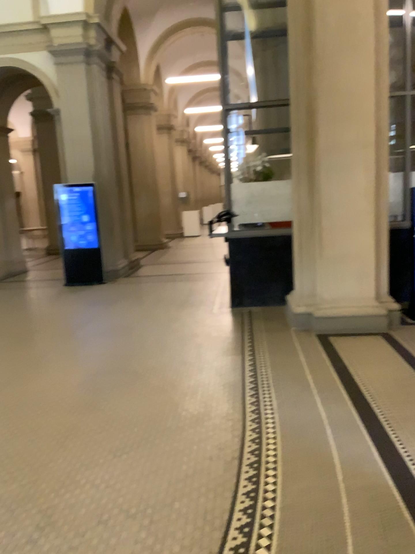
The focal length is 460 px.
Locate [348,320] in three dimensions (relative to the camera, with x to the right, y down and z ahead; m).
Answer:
(1.40, 0.45, 4.66)

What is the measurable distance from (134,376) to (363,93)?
334 centimetres

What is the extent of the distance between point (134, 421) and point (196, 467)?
69 cm

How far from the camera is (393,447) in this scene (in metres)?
2.52

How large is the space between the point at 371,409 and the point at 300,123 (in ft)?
9.49

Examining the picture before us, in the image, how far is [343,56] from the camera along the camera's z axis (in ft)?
14.4

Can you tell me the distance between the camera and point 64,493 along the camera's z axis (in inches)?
90.9

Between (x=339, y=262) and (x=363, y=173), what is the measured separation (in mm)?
895

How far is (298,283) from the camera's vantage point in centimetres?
484

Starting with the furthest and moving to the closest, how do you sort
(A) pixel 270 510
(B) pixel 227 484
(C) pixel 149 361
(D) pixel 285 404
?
(C) pixel 149 361, (D) pixel 285 404, (B) pixel 227 484, (A) pixel 270 510

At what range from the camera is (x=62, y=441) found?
9.22 feet

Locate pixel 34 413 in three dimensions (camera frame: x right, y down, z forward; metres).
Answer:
(-1.21, 0.96, 3.22)

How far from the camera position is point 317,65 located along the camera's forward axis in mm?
4453

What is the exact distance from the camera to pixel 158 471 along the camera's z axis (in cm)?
244

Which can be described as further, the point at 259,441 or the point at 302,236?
the point at 302,236

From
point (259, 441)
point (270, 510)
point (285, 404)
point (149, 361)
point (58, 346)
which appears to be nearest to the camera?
point (270, 510)

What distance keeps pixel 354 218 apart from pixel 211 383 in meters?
2.25

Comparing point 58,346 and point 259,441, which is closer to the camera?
point 259,441

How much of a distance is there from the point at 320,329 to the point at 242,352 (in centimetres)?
98

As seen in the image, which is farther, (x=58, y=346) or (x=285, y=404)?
(x=58, y=346)

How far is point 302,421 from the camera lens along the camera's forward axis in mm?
2881

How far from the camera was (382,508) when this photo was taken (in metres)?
2.08

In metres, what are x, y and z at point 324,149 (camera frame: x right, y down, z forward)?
(1.13, -1.22, 4.51)
